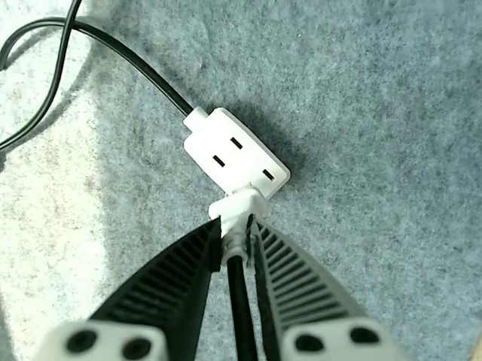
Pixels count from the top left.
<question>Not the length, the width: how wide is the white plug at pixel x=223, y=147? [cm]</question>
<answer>about 3cm</answer>
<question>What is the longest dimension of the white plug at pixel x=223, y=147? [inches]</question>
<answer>about 2in</answer>
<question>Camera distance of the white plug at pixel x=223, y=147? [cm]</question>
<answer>about 16cm</answer>
